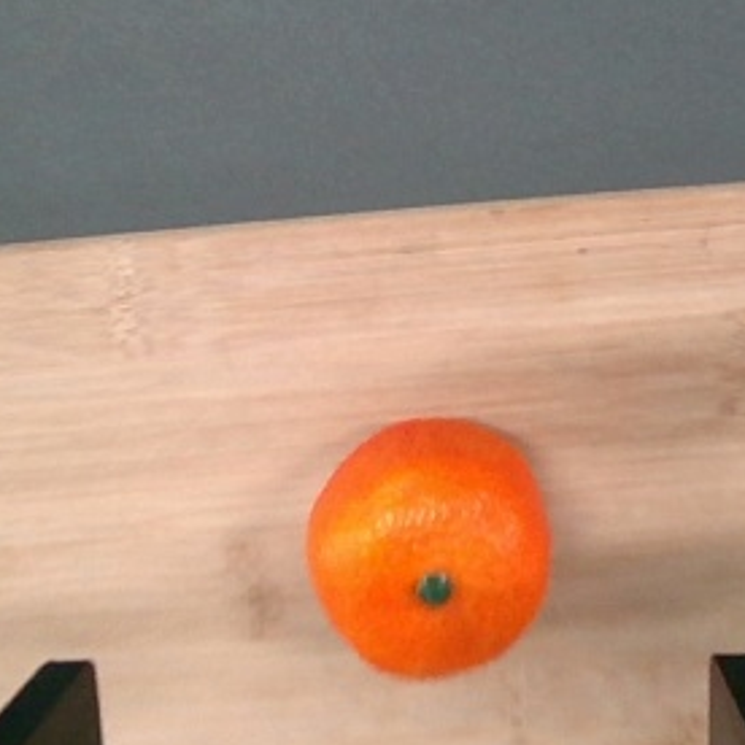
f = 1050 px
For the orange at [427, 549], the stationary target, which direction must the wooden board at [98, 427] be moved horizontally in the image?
right
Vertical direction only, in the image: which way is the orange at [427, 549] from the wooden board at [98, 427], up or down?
down
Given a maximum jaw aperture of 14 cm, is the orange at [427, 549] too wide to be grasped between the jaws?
No.
